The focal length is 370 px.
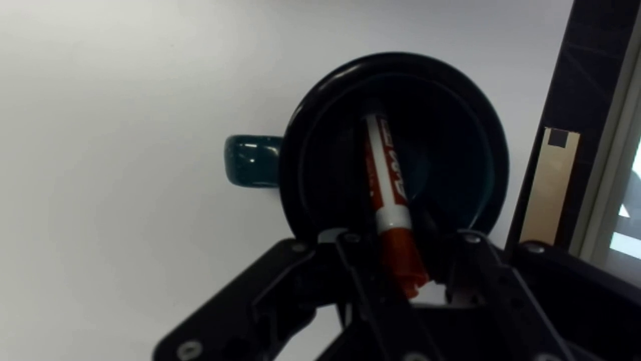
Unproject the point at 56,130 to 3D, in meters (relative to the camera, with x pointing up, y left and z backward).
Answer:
(0.033, 0.173, -0.240)

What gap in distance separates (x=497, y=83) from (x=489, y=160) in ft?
0.358

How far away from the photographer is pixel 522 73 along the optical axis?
0.247 m

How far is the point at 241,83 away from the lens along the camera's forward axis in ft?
0.790

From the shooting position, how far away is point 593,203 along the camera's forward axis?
42.70 inches

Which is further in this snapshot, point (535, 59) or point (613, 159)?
point (613, 159)

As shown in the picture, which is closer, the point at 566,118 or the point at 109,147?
the point at 109,147

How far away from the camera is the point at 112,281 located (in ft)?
0.834

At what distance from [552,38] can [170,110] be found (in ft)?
0.845

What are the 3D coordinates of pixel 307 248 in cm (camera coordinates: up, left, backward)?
(-2.2, 0.5, -12.0)

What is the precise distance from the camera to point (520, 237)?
3.612 ft

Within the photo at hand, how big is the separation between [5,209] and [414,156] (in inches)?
10.58

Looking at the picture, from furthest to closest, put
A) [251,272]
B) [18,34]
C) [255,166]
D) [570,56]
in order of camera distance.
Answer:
[570,56]
[18,34]
[255,166]
[251,272]

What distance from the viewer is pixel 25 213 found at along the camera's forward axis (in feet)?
0.805

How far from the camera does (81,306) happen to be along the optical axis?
0.255 m

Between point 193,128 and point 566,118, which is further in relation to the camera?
point 566,118

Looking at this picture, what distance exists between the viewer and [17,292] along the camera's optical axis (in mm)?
252

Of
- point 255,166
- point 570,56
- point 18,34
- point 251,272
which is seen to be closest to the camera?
point 251,272

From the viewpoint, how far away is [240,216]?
0.825ft

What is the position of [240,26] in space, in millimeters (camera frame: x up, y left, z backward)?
(100, 53, -236)

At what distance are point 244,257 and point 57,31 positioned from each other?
0.187 metres

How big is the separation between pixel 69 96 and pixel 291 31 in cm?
14.9

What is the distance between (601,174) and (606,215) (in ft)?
0.399
